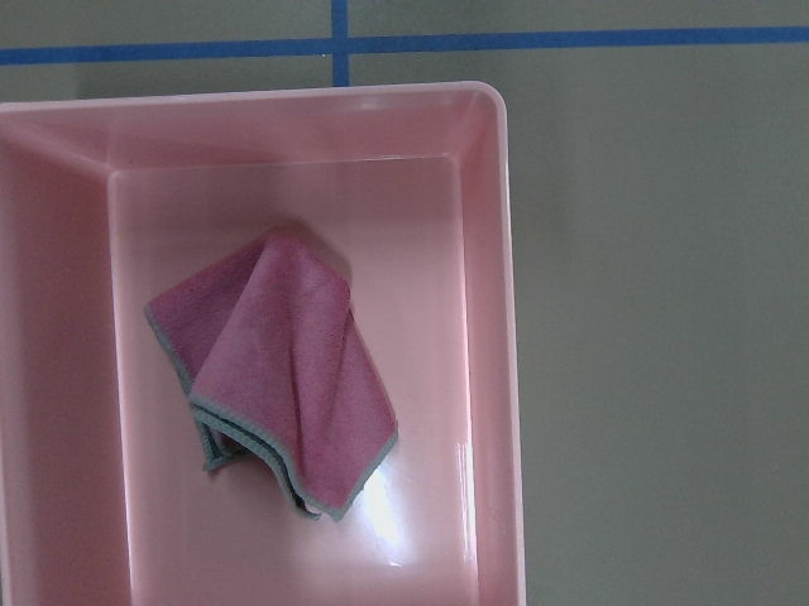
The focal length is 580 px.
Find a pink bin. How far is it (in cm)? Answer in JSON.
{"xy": [128, 195], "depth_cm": 36.8}
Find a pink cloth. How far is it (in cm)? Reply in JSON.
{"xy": [259, 337], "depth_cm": 32.1}
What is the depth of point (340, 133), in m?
0.320
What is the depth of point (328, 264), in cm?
37.2
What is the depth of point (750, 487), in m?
0.377
